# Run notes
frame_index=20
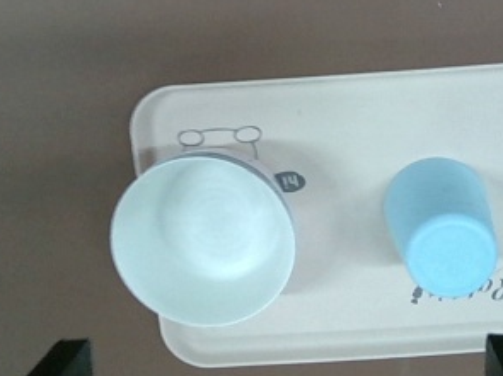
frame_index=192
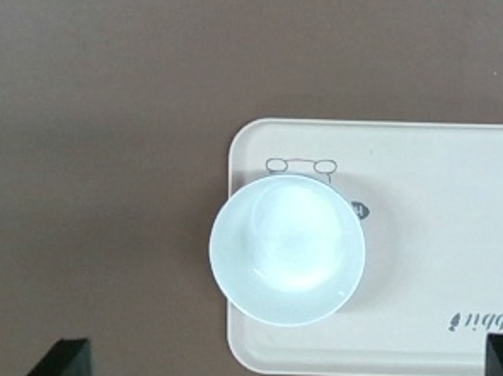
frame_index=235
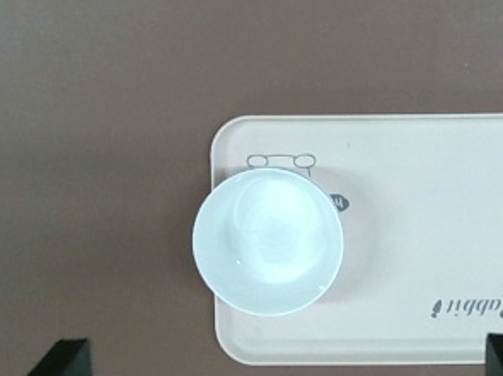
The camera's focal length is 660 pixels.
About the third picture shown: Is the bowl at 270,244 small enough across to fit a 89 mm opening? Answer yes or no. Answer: no
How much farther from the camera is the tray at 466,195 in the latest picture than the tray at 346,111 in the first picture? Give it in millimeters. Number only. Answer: 107
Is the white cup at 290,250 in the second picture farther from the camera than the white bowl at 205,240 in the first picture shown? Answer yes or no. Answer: yes
